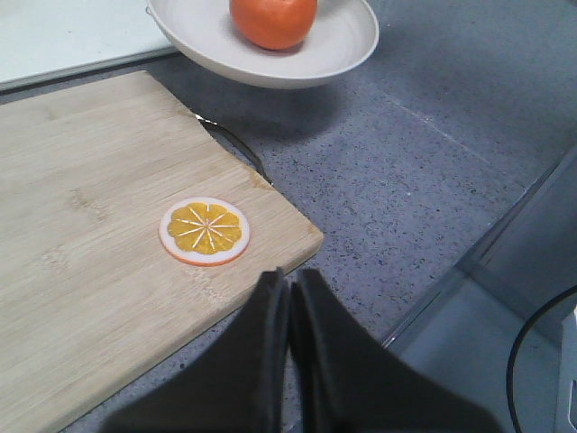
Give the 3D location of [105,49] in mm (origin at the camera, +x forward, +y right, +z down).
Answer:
(444, -183, -147)

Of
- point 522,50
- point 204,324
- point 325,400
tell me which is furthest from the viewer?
point 522,50

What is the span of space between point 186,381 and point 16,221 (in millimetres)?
253

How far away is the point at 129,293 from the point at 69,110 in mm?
179

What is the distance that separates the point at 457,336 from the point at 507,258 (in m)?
0.27

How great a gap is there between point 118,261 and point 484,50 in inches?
22.61

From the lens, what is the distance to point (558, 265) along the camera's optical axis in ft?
3.88

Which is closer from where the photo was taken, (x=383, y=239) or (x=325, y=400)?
(x=325, y=400)

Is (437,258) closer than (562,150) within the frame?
Yes

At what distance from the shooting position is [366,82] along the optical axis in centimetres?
50.4

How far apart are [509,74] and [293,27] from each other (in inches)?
13.94

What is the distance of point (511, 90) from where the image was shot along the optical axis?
21.82 inches

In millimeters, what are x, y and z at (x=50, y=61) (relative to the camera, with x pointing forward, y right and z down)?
(412, -221, -124)

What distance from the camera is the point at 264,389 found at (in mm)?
66

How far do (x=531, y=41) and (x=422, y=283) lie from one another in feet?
1.79

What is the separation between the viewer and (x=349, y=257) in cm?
32.0

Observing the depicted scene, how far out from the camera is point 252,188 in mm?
327

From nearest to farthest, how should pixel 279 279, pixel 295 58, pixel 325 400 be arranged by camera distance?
1. pixel 325 400
2. pixel 279 279
3. pixel 295 58

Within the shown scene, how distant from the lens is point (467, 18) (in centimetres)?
69.9

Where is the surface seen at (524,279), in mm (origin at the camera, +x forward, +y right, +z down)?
(1287, 678, 239)

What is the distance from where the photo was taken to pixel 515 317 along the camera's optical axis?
4.548 ft

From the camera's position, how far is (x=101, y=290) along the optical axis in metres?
0.25
